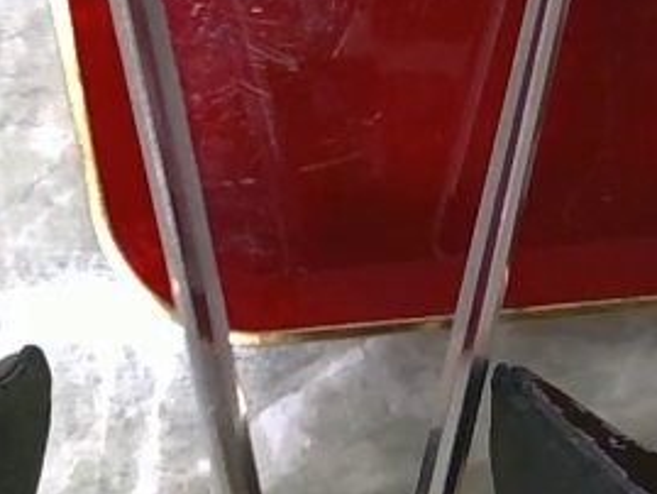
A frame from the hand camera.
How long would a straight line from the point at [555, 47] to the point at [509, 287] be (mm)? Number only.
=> 45
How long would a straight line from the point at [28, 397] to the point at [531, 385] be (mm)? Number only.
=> 73
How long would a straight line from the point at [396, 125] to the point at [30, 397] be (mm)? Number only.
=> 87
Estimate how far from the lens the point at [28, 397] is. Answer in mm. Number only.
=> 140
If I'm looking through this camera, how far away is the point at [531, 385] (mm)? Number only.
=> 130
